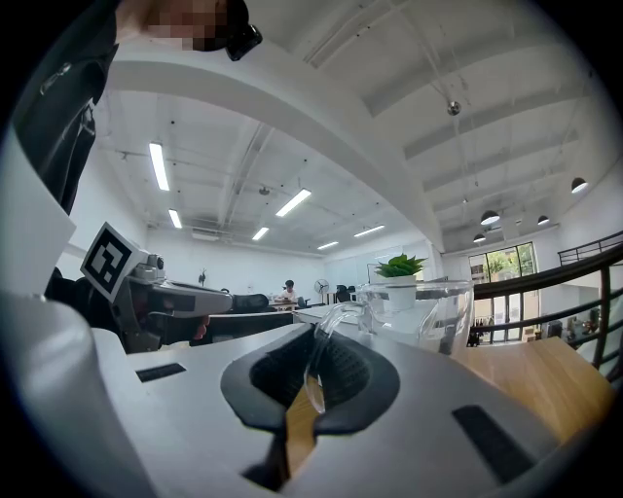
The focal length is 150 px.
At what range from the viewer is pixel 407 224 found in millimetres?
5448

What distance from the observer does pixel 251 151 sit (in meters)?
2.577

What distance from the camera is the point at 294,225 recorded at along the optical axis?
6409 millimetres

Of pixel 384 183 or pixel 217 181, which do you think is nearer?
pixel 384 183

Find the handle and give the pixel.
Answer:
(326,327)

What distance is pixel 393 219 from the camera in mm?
5760

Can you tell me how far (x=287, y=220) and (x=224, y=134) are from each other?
13.223 ft

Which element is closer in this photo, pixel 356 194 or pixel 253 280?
pixel 356 194

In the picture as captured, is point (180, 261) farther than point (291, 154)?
Yes

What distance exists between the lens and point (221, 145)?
2262 mm

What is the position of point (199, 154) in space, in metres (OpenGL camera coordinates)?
(-2.406, 2.020, -2.298)

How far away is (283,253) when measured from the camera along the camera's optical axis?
7.145m

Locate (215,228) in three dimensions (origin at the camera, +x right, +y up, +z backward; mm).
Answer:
(-3933, 888, -5239)

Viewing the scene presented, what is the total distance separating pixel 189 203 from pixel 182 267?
2673 millimetres

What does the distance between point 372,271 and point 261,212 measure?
4.669 meters

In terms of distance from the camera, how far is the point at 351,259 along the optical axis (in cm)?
720.5

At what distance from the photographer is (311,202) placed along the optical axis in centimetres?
472.4

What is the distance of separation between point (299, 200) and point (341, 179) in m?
1.570
